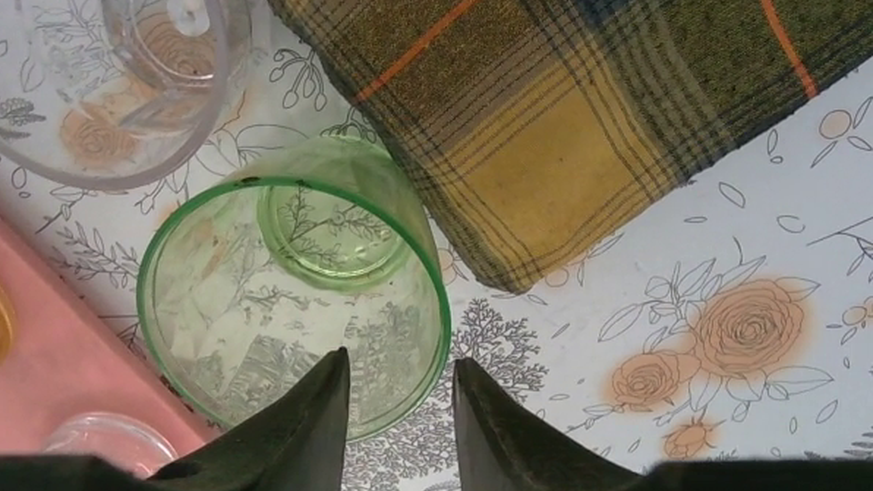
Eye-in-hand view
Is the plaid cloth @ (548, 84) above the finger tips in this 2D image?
yes
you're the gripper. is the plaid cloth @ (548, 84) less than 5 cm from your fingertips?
no
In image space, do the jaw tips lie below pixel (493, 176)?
yes
